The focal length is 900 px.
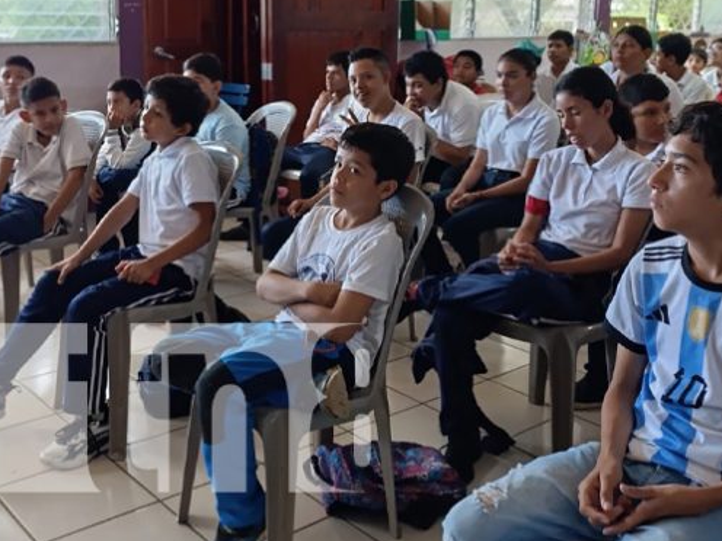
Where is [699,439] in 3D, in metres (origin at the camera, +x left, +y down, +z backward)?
(-0.50, 0.25, -1.33)

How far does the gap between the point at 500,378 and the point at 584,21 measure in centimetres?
690

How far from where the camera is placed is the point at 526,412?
9.10ft

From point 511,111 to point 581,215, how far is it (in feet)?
3.88

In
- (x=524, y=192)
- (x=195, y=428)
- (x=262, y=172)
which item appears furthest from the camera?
(x=262, y=172)

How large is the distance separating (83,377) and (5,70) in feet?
7.20

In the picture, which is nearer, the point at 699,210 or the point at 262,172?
the point at 699,210

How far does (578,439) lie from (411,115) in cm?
150

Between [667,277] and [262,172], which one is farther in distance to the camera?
[262,172]

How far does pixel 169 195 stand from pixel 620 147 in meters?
1.26

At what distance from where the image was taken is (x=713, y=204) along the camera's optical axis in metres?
1.31

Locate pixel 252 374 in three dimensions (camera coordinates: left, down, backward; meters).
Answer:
(0.22, 0.21, -1.79)

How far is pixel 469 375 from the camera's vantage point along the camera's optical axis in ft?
7.59

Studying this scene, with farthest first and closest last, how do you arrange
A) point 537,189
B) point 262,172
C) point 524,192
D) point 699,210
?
1. point 262,172
2. point 524,192
3. point 537,189
4. point 699,210

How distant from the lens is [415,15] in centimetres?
718

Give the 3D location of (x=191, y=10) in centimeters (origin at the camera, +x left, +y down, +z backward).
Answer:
(111, -170, -588)

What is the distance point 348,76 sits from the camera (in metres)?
4.04

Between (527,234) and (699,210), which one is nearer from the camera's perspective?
(699,210)

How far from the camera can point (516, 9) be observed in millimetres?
8471

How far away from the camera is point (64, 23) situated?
18.2 feet

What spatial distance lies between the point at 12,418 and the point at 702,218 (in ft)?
6.92

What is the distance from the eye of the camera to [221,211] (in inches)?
102

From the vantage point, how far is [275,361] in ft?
5.96
